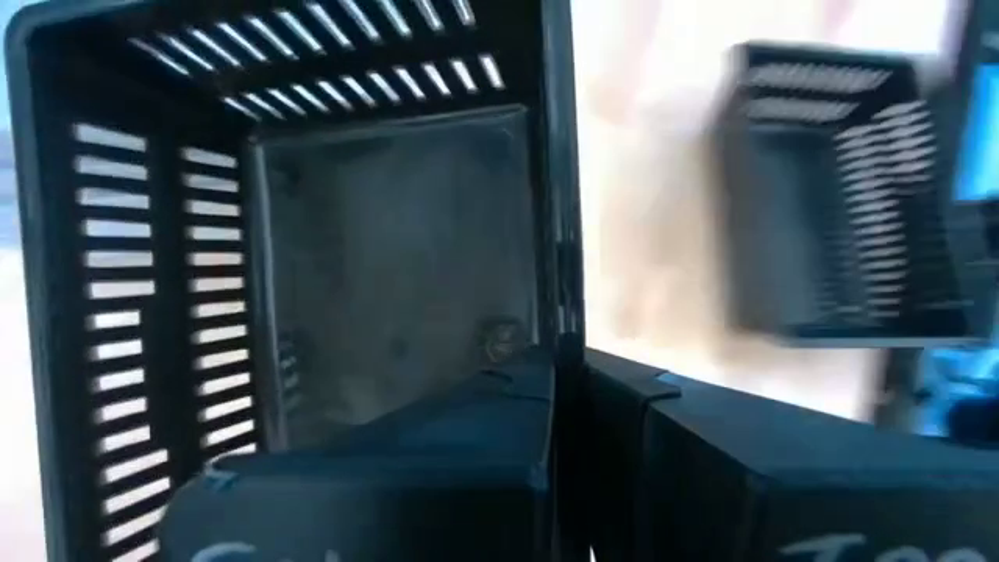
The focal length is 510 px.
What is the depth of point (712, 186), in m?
0.337
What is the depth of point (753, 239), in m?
0.305
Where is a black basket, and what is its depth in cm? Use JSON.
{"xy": [859, 250], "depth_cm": 34.2}
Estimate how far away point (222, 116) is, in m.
0.190
